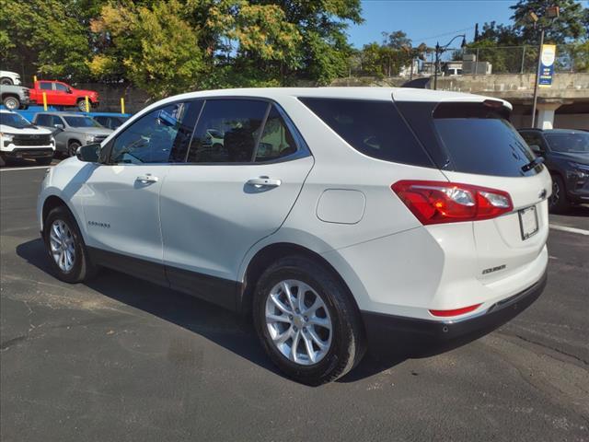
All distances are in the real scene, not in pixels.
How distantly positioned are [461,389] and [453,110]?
1654 mm

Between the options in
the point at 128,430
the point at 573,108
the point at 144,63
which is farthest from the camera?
the point at 573,108

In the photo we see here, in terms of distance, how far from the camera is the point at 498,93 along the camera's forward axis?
28.7m

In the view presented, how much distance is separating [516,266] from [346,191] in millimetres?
1066

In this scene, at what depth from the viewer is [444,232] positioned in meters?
2.39

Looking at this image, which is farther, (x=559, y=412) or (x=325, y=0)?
(x=325, y=0)

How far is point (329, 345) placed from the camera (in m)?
2.80

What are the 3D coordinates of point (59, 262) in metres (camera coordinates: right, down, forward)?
(-2.35, 0.42, 4.86)

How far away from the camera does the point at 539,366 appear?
10.5 feet

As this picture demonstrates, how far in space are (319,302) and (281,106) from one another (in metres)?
1.25

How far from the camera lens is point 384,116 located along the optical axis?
2.71 metres

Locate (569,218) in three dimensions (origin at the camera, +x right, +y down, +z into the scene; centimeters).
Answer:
(465, -4, 821)

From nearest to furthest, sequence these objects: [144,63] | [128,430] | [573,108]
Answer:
1. [128,430]
2. [144,63]
3. [573,108]

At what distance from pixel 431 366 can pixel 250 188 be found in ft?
5.48

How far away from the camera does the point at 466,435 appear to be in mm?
2490

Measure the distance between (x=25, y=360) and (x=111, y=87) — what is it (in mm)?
33712

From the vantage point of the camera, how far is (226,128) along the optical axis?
337 centimetres

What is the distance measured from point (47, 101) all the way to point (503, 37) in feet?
217

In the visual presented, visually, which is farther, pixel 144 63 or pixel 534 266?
pixel 144 63

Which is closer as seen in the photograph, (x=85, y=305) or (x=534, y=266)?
(x=534, y=266)

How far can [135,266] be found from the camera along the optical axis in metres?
3.96

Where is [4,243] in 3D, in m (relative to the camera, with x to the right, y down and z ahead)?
(-3.81, 0.30, 6.37)

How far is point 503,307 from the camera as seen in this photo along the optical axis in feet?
8.66
